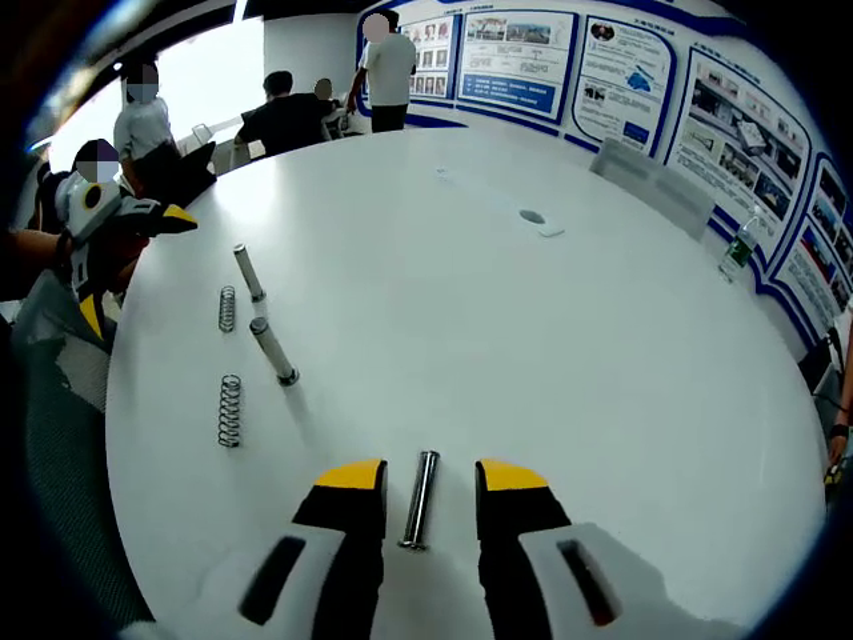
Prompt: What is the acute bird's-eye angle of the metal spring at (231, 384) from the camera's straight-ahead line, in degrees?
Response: 21 degrees

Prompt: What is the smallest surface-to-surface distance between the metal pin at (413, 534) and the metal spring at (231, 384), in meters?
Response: 0.12 m

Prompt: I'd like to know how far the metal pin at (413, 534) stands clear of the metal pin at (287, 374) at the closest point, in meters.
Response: 0.10 m

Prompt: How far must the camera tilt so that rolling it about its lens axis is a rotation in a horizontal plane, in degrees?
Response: 42 degrees

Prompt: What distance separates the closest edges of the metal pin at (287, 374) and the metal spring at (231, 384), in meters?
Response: 0.03 m

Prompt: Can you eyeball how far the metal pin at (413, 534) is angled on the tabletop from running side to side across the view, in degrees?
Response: 81 degrees

